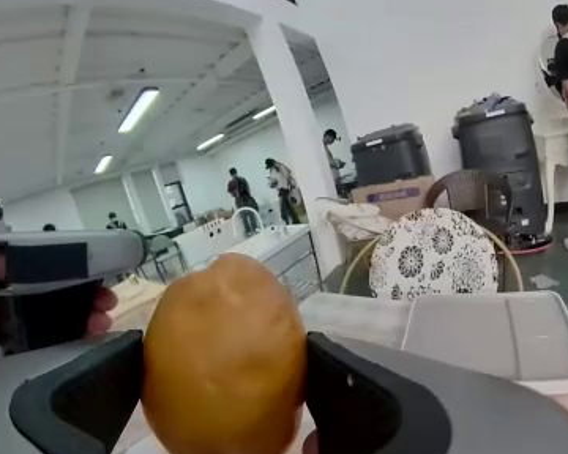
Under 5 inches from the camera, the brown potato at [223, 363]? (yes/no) Yes.
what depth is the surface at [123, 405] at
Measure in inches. 2.5
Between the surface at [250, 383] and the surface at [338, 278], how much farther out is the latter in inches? 79.4
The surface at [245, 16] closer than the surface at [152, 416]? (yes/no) No.
